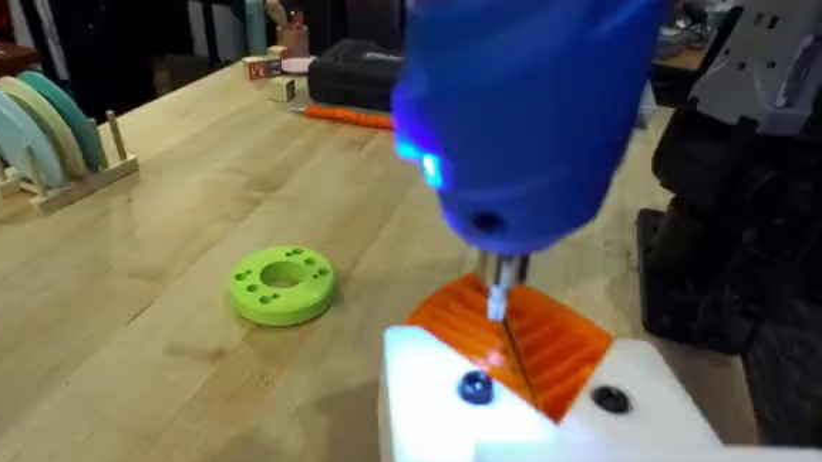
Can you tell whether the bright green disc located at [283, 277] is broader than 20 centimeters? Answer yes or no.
No

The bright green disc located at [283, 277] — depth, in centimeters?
45.1 centimeters

